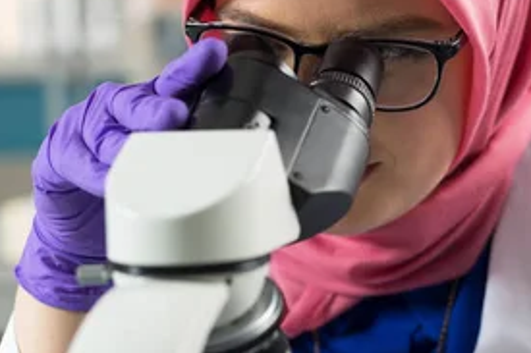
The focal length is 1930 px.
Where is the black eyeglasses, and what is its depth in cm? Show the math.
Pixel: (394, 54)
Opposite edges: (186, 31), (441, 74)
Apparent size = √((441 - 186)² + (74 - 31)²) = 259 px
Physical size ≈ 13.8 cm
Distance from the camera = focal length · physical size / apparent size = 1930 · 13.8 / 259 = 102.8 cm
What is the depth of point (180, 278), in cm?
78.2
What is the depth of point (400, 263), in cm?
113.9
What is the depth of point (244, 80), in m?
0.882
